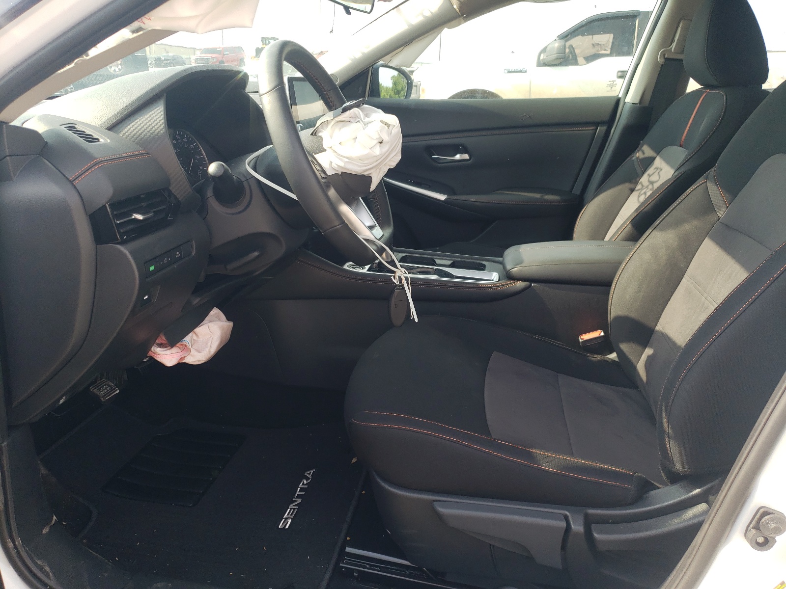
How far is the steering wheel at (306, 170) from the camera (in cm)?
93.8
